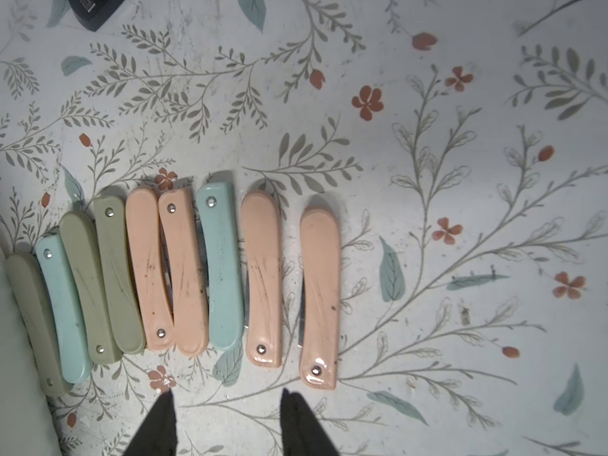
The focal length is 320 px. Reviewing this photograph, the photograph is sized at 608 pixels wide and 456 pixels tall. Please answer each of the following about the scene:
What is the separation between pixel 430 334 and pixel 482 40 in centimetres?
15.0

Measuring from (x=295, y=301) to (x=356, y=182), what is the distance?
75 millimetres

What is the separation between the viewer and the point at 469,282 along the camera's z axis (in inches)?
7.78

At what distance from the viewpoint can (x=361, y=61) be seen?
7.52 inches

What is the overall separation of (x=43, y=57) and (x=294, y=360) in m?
0.255

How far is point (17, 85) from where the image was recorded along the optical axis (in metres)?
0.187

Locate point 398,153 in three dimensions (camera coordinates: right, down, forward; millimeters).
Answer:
(49, -39, 194)

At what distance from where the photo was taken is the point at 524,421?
202mm

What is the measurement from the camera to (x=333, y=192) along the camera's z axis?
19.4 centimetres

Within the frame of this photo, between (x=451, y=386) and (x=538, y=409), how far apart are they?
1.68 inches

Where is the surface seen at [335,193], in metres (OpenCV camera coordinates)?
(0.016, -0.019, 0.194)

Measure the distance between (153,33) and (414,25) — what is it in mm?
154

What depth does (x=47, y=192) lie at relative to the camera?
0.190 m

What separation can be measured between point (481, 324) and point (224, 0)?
22.9 centimetres

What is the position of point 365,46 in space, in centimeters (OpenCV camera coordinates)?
(3.2, -9.5, 19.1)

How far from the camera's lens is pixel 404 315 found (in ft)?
0.650

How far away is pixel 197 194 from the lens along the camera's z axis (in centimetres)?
18.5

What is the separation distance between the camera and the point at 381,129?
0.193 metres
